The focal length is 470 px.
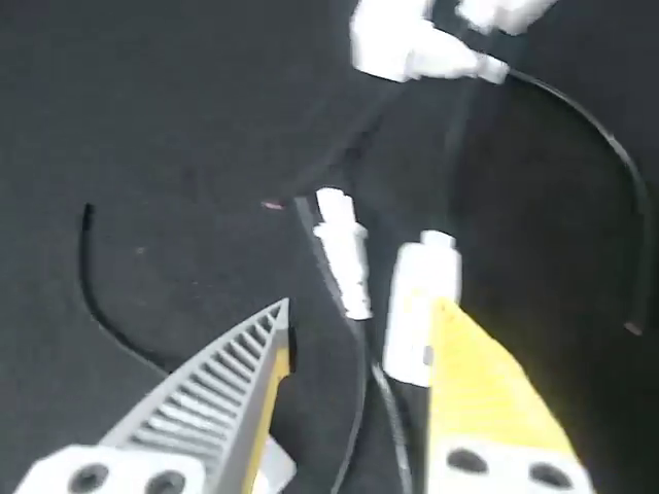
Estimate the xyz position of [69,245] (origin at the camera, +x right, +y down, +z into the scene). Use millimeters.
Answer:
(-126, 2, 237)

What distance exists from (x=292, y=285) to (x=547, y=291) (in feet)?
0.33

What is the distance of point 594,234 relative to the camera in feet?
0.58

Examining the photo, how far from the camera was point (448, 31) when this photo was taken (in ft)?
0.69

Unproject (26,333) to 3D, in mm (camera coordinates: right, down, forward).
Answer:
(-143, 45, 230)

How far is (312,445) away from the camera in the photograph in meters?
0.18

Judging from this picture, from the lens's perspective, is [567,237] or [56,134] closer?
[567,237]

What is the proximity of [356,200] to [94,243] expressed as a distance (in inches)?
5.22

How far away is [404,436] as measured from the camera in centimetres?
17.5

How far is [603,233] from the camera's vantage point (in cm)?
17.5

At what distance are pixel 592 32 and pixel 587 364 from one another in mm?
134

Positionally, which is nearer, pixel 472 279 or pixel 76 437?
pixel 472 279

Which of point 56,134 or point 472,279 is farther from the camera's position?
point 56,134

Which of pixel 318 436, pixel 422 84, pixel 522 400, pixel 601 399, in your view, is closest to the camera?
pixel 522 400

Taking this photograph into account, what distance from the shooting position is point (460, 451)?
0.249 feet

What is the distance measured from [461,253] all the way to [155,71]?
7.26 inches

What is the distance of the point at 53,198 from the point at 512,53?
23.4cm

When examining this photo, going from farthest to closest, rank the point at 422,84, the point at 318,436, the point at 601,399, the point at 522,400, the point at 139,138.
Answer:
the point at 139,138, the point at 422,84, the point at 318,436, the point at 601,399, the point at 522,400

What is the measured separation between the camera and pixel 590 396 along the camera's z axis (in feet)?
0.54

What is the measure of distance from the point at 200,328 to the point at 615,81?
0.20 m

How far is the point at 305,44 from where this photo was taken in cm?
23.0

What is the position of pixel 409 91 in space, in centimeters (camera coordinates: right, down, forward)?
(4.0, -6.7, 20.9)

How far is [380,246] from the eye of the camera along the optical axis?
0.20 meters
